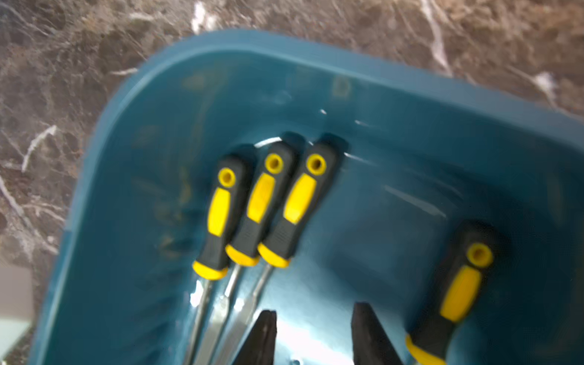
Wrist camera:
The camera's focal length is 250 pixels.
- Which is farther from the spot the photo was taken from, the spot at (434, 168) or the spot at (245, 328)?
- The spot at (245, 328)
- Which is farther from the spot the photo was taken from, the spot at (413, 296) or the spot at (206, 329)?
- The spot at (206, 329)
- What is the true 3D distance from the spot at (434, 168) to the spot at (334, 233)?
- Approximately 0.054 metres
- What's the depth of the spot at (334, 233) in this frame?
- Approximately 0.124 metres
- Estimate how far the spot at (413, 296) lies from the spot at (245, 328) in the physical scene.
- Approximately 0.088 metres
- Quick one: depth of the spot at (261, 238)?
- Approximately 0.124 metres
